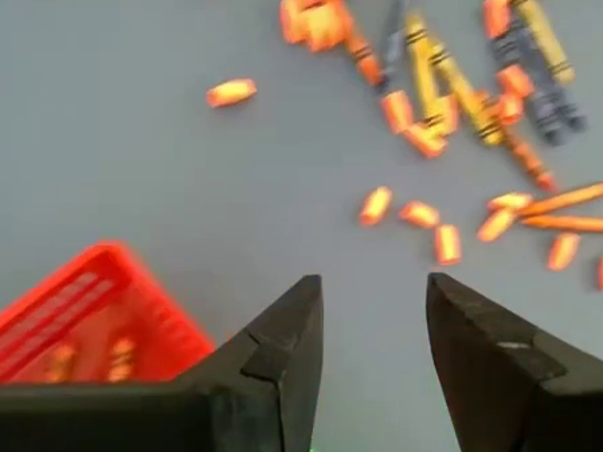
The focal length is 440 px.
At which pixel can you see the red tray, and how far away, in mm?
[51,323], 202 mm

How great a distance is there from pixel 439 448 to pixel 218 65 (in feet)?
0.870

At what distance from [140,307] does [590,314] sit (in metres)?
0.296

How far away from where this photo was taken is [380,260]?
0.266m

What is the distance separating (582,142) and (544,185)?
0.057 m

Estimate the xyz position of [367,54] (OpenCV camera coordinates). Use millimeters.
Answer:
(44, -112, 282)

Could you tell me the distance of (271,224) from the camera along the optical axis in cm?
25.5

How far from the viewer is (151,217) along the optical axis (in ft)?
0.791

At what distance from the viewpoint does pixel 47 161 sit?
235 mm

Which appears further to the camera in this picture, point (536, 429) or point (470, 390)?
point (470, 390)

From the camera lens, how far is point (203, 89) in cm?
26.0

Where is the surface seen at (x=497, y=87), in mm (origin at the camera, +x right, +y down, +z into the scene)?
(144, -102, 309)

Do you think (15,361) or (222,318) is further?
(222,318)

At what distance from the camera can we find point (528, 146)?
307 mm

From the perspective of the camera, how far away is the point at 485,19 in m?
0.317

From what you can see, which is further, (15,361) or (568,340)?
(568,340)

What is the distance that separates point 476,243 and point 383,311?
0.081 m

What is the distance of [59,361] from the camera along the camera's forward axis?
21.2 cm
